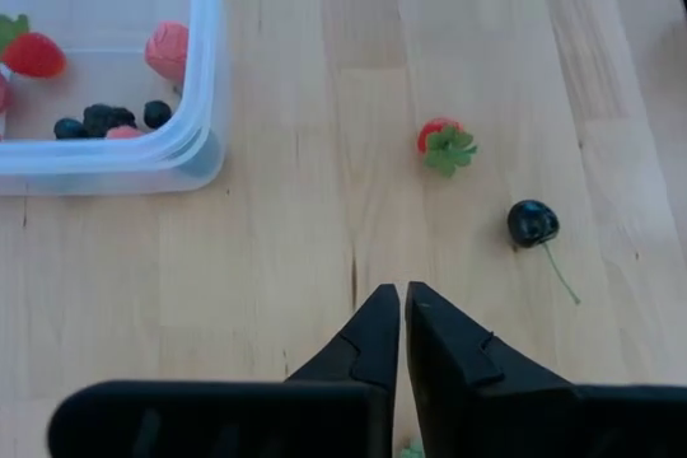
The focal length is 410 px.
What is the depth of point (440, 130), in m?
0.217
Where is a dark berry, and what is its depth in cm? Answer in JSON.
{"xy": [155, 108], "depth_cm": 21.4}
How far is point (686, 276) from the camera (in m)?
0.225
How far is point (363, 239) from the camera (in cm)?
21.9
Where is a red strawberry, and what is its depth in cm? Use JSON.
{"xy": [34, 57], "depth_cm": 21.0}
